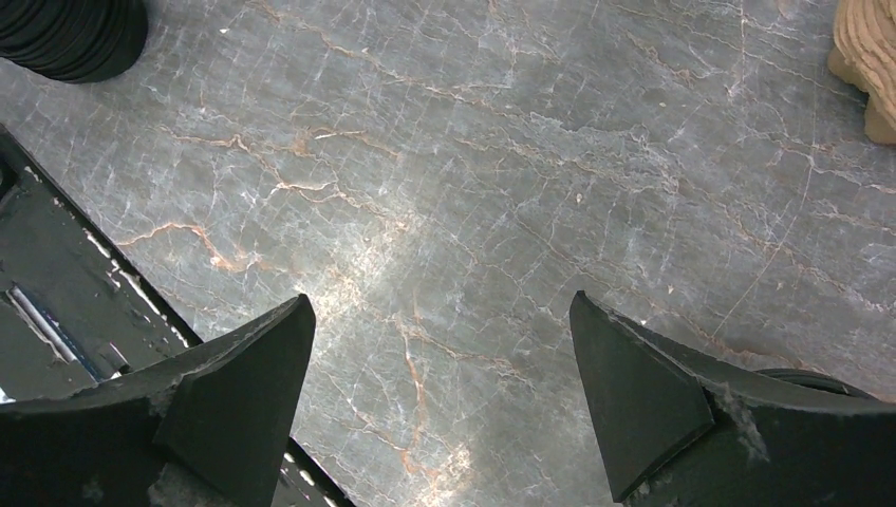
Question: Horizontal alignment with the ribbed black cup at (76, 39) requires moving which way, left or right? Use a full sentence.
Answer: Measured against the claw, the ribbed black cup at (76, 39) lies left.

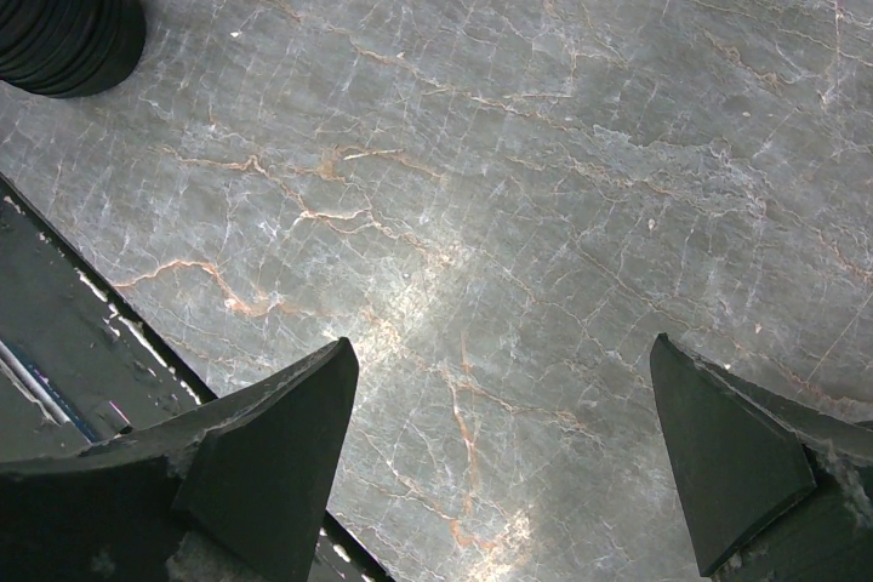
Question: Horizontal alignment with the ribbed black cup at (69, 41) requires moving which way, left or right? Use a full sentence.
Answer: Measured against the claw, the ribbed black cup at (69, 41) lies left.

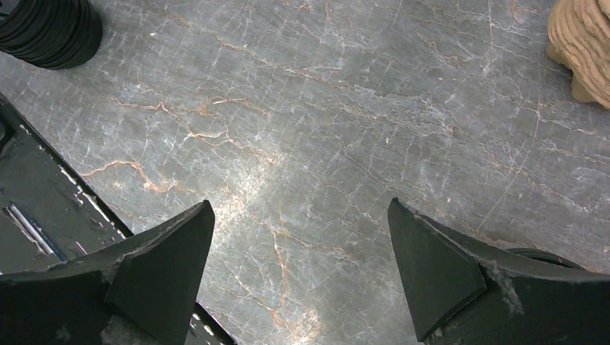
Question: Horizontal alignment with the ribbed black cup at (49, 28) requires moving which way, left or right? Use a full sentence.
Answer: Measured against the claw, the ribbed black cup at (49, 28) lies left.

